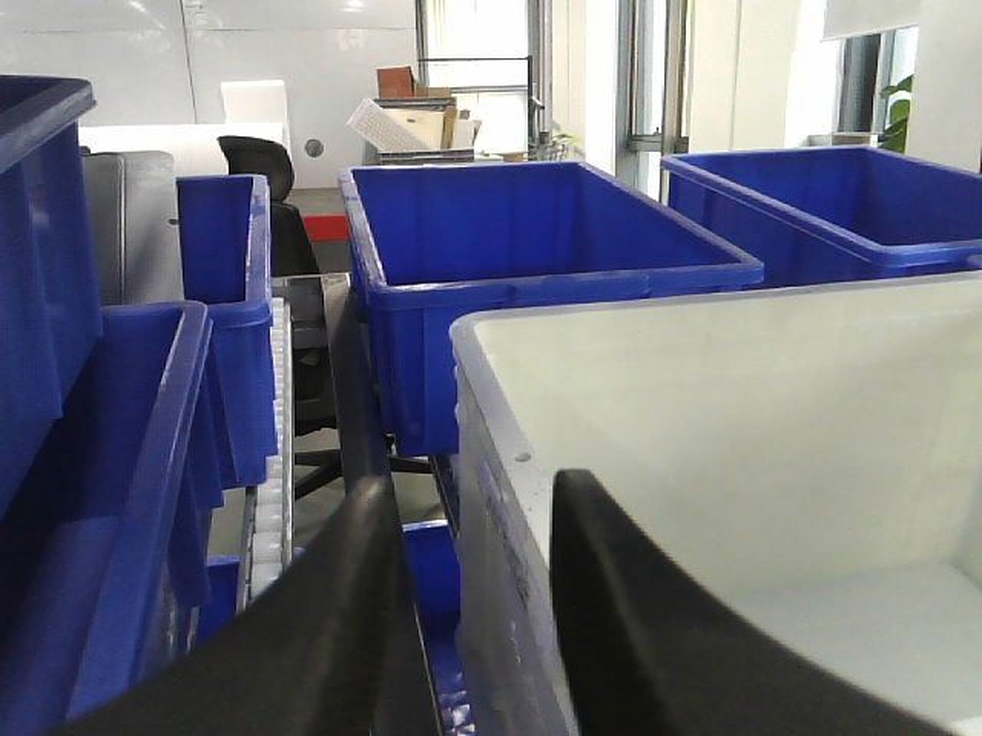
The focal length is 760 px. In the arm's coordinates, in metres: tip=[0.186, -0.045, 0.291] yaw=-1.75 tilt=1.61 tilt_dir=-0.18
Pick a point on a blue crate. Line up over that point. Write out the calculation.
Blue crate: at (39, 252)
Going straight down, the gripper lands: below the picture
Error right in the picture: about -0.227 m
Error up in the picture: about 0.304 m
Picture right, in the arm's axes = (cos(yaw), sin(yaw)) = (cos(-1.75), sin(-1.75)) = (-0.178, -0.984)
Picture up, in the arm's axes = (-sin(yaw), cos(yaw)) = (0.984, -0.178)
Move = error right * picture right + error up * picture up = -0.227 * (-0.178, -0.984) + 0.304 * (0.984, -0.178) = (0.340, 0.169) m
Target = tip + move = (0.186, -0.045) + (0.340, 0.169) = (0.526, 0.124) m
Length of the move = sqrt(0.340^2 + 0.169^2) = 0.380 m
Lined up to begin with (within 0.02 m)? 0.380 >= 0.02, so no
